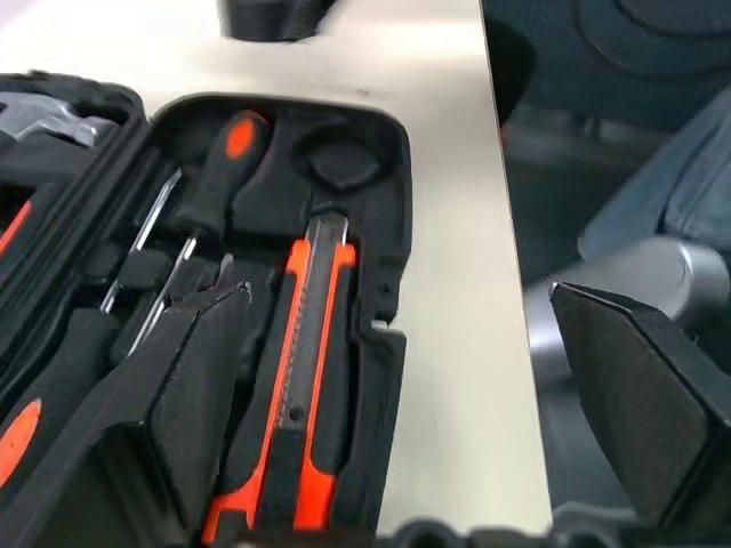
**Question:** Depth of the utility knife seen at column 303, row 365 from the viewer?
Options: 165 millimeters | 114 millimeters
**Answer:** 165 millimeters

**Question:** How far from the camera would you say the point at column 106, row 220 is?
Options: 202 millimeters | 418 millimeters | 97 millimeters
**Answer:** 202 millimeters

**Question:** For the log: distance between the point at column 515, row 320 and the utility knife seen at column 303, row 365?
Options: 96 millimeters | 53 millimeters
**Answer:** 96 millimeters

**Question:** In this image, is the point at column 704, row 454 over 30 millimeters away from the camera?
Options: Yes | No
**Answer:** Yes

